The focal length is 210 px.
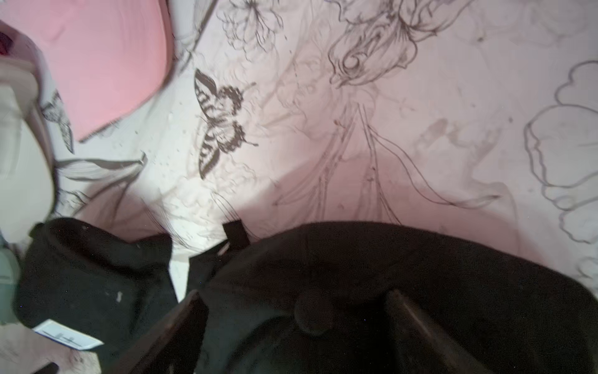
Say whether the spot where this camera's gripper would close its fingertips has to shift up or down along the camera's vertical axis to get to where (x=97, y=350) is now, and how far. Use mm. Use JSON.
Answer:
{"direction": "down", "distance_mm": 111}

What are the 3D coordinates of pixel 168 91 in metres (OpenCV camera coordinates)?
(-0.123, -0.084, 0.206)

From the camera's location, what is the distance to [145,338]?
0.222 feet

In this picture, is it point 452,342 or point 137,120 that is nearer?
point 452,342

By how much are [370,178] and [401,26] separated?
89mm

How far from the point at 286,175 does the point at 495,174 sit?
129mm

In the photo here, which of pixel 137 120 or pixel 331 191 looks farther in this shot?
pixel 137 120

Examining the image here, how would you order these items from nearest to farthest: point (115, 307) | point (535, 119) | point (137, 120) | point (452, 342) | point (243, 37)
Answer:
point (452, 342)
point (535, 119)
point (243, 37)
point (115, 307)
point (137, 120)

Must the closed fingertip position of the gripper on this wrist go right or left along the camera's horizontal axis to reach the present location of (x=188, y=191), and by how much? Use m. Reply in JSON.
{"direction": "left", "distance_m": 0.103}

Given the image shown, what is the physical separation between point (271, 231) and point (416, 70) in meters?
0.145

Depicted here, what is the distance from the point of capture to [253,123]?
0.567 feet

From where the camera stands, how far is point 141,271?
0.199m

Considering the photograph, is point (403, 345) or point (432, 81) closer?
point (403, 345)

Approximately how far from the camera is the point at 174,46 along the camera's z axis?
198mm

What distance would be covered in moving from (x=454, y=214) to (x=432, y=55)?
0.090 m

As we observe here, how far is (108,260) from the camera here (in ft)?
0.614

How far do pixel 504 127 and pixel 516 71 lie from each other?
27 millimetres

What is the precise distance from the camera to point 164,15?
187 mm

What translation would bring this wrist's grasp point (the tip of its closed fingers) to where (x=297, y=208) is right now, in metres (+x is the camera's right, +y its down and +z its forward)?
(0.002, -0.032, 0.068)

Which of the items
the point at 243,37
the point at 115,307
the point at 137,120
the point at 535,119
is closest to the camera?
the point at 535,119

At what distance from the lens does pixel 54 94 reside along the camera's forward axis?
0.935 feet

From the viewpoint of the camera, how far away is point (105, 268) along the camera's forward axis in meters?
0.185

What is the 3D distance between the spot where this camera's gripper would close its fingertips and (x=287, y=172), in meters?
0.091

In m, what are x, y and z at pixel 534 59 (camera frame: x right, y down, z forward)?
(0.125, -0.060, 0.109)

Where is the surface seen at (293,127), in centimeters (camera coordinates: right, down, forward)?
(0.0, -4.0, 16.0)

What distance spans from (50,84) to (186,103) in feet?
0.839

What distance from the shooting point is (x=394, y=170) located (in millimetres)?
137
